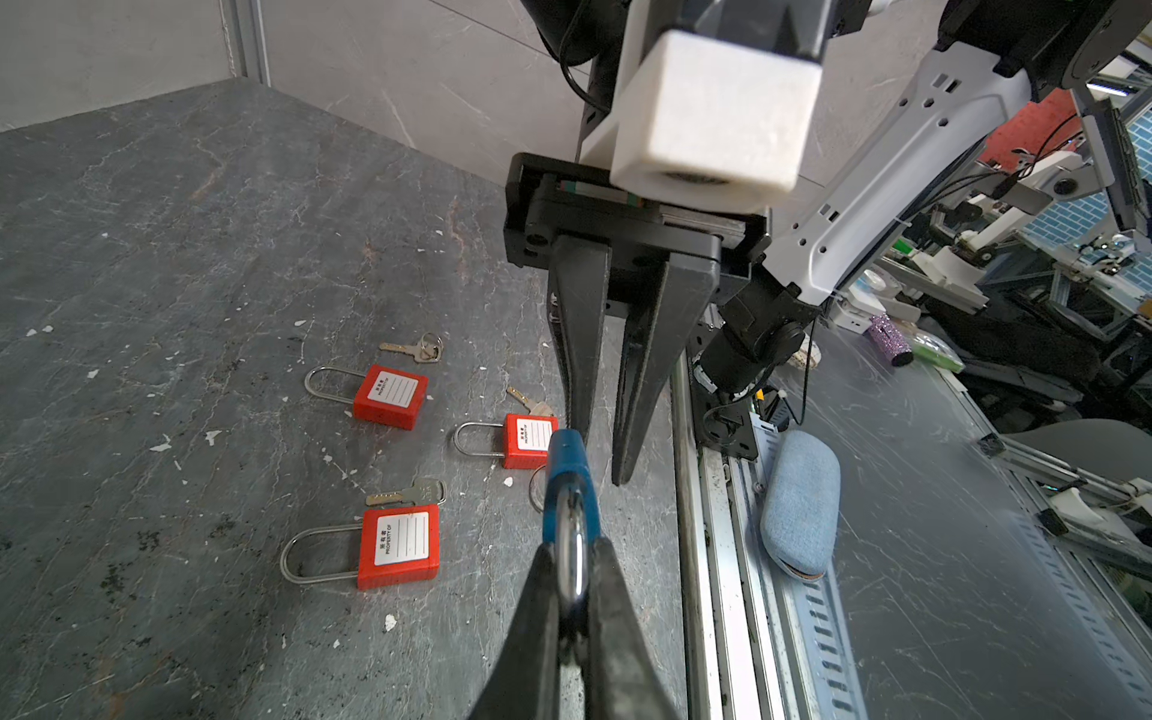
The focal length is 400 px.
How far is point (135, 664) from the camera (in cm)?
19.5
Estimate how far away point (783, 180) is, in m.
0.072
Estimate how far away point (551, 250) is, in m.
0.142
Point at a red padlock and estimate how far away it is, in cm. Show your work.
Pixel: (390, 398)
Edges: (357, 418), (369, 370)
Size in the image = √((369 − 357)² + (418 − 370)²) = 49 px
True size ≈ 3.6 cm
Distance from the camera = focal length × true size / size in the image = 400 × 3.6 / 49 = 29.4 cm
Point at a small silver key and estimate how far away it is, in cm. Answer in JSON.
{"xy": [426, 351], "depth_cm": 38.0}
